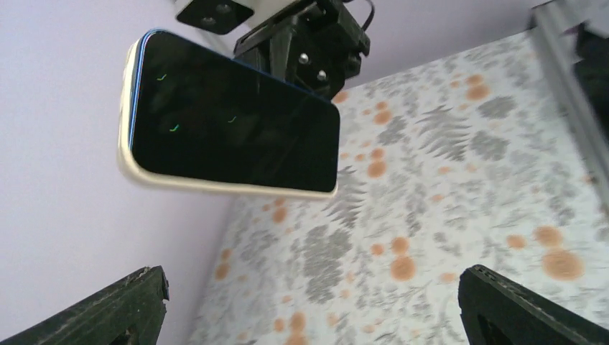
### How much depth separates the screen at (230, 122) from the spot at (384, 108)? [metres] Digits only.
0.559

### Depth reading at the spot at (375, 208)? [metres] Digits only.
0.590

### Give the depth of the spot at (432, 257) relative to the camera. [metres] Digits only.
0.482

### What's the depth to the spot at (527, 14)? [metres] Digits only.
0.679

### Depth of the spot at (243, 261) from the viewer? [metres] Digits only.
0.684

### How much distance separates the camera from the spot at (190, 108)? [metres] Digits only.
0.156

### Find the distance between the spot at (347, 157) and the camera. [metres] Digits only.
0.704

